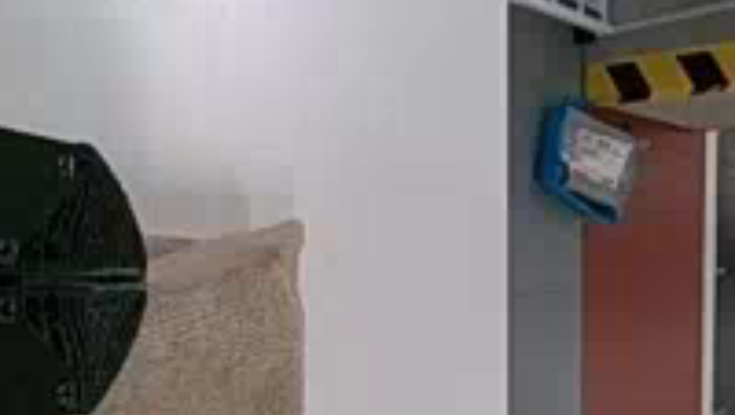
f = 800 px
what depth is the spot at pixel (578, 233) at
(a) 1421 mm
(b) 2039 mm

b

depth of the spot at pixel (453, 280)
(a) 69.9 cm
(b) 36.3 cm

b

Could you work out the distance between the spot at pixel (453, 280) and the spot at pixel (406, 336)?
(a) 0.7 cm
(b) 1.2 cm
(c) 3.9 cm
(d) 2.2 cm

c

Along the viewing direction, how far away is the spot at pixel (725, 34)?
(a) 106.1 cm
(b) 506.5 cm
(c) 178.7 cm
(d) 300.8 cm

c

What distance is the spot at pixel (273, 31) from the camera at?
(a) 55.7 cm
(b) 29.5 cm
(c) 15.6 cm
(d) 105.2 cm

b

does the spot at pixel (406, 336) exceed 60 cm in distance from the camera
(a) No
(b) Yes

a

